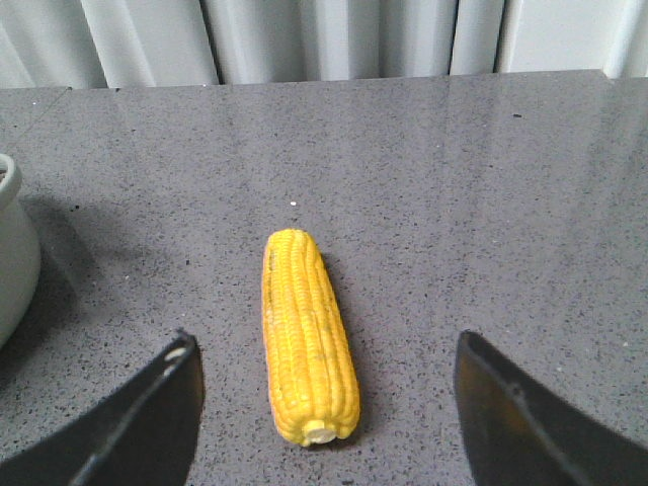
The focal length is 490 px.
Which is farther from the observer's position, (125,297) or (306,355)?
(125,297)

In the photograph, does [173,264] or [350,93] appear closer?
[173,264]

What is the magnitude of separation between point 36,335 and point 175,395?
328 millimetres

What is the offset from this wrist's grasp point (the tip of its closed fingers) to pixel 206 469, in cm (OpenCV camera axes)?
(-6.9, 10.2, 16.4)

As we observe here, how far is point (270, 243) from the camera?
36.1 cm

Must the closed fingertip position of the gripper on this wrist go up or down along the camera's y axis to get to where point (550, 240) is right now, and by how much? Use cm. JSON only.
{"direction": "up", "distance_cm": 2.5}

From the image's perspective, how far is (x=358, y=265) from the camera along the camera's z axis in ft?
1.287

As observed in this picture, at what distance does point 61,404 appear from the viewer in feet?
1.045

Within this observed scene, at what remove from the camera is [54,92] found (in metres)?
0.666

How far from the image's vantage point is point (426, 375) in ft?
1.038

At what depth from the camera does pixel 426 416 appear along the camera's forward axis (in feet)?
0.972

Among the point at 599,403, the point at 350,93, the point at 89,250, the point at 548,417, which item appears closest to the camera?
the point at 548,417

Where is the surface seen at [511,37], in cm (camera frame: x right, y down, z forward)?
(22.2, -23.5, 60.3)

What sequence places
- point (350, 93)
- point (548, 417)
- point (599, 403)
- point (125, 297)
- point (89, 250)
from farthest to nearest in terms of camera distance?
1. point (350, 93)
2. point (89, 250)
3. point (125, 297)
4. point (599, 403)
5. point (548, 417)

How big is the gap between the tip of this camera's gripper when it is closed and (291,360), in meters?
0.164

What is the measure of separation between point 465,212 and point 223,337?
0.229 m

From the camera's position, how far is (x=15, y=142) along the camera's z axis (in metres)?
0.575

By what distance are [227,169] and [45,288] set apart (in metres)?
0.196

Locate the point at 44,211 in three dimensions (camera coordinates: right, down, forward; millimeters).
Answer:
(-268, -20, 473)

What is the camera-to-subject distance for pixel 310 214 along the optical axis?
44.3 cm

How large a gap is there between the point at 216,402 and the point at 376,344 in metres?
0.110

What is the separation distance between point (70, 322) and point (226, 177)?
196 mm

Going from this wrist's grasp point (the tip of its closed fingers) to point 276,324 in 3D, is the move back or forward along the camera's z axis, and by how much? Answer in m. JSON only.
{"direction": "forward", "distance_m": 0.181}

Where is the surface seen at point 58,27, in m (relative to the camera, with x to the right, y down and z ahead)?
(-0.340, -0.258, 0.630)

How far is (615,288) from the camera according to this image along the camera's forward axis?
35.9cm

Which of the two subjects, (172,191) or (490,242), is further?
(172,191)

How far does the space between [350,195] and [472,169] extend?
12.2 cm
